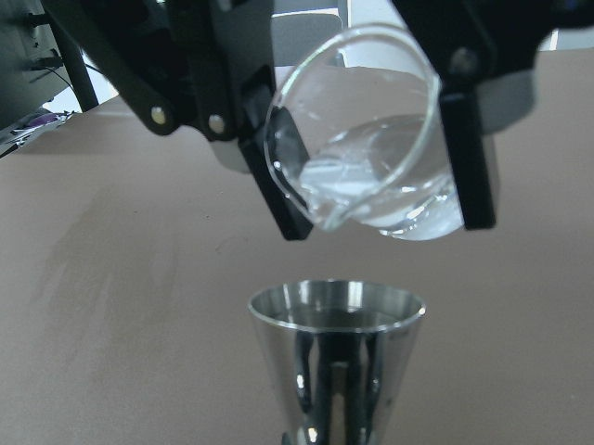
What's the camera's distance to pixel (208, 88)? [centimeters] I'd estimate 11 centimeters.
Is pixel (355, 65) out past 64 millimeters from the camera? Yes.
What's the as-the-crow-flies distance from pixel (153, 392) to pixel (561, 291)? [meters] That's roughly 0.31 meters.
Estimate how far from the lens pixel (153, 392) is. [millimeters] 288 millimeters or so.
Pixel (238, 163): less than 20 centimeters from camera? Yes.
